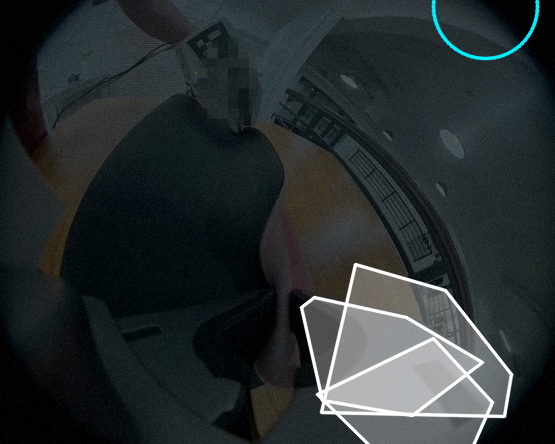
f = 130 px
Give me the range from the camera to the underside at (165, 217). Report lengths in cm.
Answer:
10.2 cm
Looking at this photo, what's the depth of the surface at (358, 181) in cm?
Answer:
69.6 cm
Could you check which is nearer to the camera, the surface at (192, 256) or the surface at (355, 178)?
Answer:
the surface at (192, 256)
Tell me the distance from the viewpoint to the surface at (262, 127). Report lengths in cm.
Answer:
33.8 cm
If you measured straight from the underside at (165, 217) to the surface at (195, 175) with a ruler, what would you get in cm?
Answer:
5.6 cm
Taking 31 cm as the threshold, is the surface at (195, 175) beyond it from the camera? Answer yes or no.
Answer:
no
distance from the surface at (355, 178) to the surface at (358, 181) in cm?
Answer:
2.6 cm
